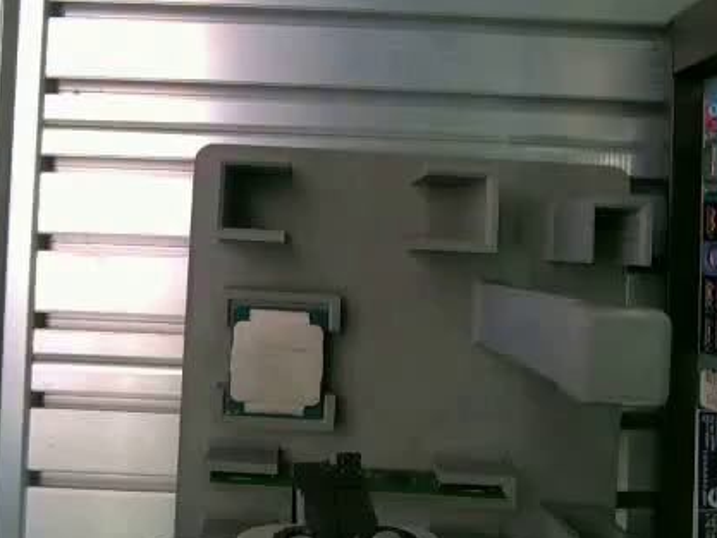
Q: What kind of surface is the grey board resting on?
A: It rests on a silvery metal surface with long slats and grooves.
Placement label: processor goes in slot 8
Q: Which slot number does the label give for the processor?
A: Slot 8
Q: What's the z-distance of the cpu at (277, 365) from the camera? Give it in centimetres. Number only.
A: 32
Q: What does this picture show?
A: A grey plastic fixture board holds a computer processor and a thin green circuit board, with a dark gripper at the bottom edge of the view.
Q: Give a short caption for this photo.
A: Computer parts in a grey fixture
